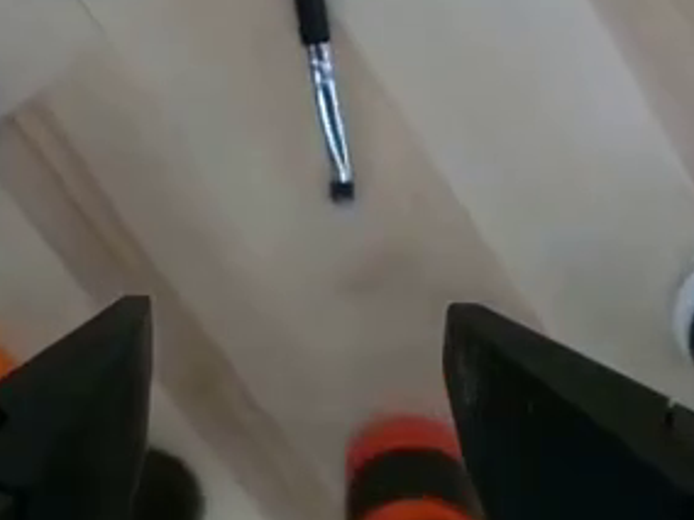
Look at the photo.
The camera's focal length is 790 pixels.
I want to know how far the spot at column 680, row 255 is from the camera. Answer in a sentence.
Its depth is about 0.19 m.
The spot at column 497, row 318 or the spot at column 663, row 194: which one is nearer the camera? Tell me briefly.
The spot at column 497, row 318.
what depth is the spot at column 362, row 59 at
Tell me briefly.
About 0.17 m.
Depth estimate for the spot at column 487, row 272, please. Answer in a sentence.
The spot at column 487, row 272 sits about 0.19 m away.
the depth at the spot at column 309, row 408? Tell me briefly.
Maybe 0.20 m.
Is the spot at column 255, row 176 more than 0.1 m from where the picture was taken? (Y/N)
Y
